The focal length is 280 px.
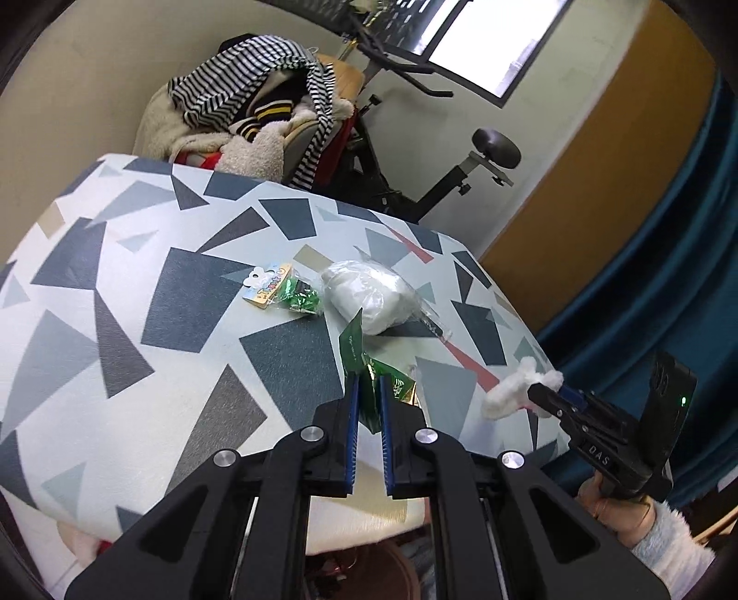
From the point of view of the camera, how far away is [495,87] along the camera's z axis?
3.229 feet

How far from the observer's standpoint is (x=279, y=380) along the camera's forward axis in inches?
10.05

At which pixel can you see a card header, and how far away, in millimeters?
(267, 288), 317 millimeters

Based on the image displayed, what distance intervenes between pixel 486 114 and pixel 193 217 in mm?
1262

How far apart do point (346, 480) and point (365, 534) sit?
19.9cm

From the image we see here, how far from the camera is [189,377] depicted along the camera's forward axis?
0.692 feet

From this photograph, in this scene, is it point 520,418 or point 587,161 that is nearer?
point 520,418

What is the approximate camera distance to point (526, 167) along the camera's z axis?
101.0 cm

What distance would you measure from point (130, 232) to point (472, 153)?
3.427 feet

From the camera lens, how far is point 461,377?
1.212 feet

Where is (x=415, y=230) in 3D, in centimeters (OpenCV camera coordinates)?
(11.6, -18.1, 65.5)

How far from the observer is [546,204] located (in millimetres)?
606

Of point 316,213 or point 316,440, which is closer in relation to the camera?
point 316,440

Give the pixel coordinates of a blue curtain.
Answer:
(669,277)

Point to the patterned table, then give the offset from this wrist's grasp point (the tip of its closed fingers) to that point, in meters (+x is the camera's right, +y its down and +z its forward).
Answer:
[139, 323], offset (-0.225, -0.018, 0.082)

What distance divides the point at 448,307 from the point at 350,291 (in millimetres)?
231

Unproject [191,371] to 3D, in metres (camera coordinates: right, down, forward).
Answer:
(-0.158, 0.058, 0.216)

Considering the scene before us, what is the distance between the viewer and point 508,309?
1.966 feet

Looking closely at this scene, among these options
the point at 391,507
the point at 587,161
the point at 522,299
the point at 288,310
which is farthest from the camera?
the point at 522,299

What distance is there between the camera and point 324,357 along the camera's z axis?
29.7 centimetres
